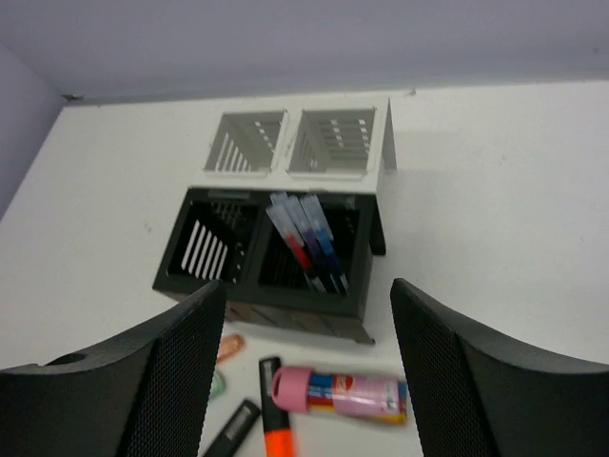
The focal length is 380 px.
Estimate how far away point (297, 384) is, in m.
0.353
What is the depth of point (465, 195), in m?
0.436
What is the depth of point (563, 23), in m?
0.445
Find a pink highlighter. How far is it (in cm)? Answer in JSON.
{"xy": [301, 389], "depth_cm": 34.9}
